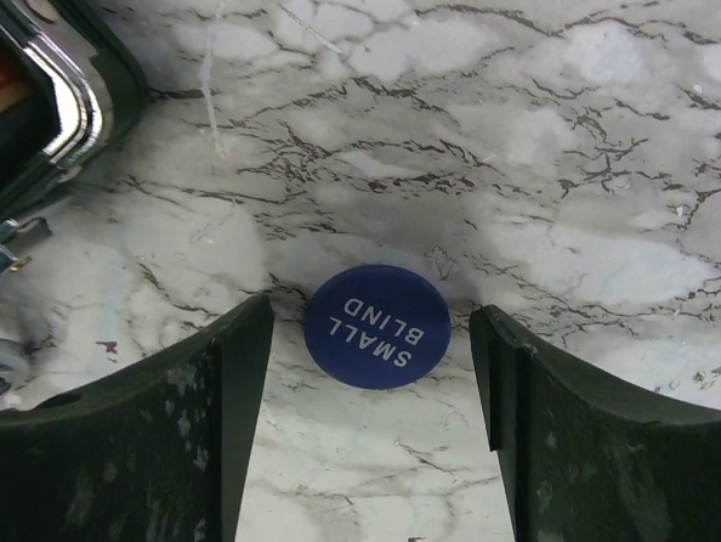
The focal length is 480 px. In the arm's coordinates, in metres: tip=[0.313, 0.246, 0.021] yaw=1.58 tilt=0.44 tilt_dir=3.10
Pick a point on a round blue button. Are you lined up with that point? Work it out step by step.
Round blue button: pixel (376, 320)
Spot straight below the gripper: (373, 314)
Error right in the picture: about 0.001 m
Error up in the picture: about -0.002 m
Picture right, in the arm's axes = (cos(yaw), sin(yaw)) = (cos(1.58), sin(1.58)) = (-0.009, 1.000)
Picture up, in the arm's axes = (-sin(yaw), cos(yaw)) = (-1.000, -0.009)
Move = error right * picture right + error up * picture up = 0.001 * (-0.009, 1.000) + (-0.002) * (-1.000, -0.009) = (0.002, 0.001) m
New position = tip + move = (0.313, 0.246) + (0.002, 0.001) = (0.315, 0.247) m
Length of the move = sqrt(0.002^2 + 0.001^2) = 0.002 m
Lined up (within 0.02 m)? 0.002 < 0.02, so yes
